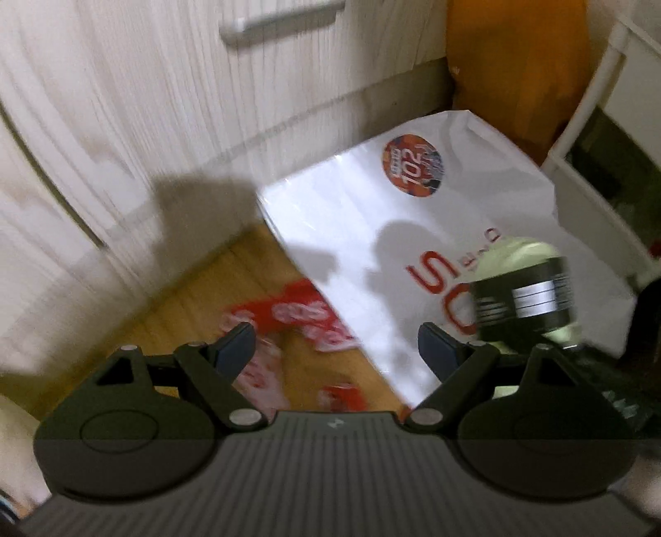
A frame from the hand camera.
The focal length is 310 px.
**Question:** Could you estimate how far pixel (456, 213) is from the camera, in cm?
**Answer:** Approximately 35.6 centimetres.

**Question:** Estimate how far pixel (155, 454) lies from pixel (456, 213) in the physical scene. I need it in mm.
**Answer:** Straight line: 380 millimetres.

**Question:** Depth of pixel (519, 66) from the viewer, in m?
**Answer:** Estimated at 0.242 metres.

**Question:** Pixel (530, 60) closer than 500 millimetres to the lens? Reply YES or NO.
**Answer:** YES.

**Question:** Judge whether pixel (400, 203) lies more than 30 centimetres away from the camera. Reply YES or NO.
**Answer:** YES.

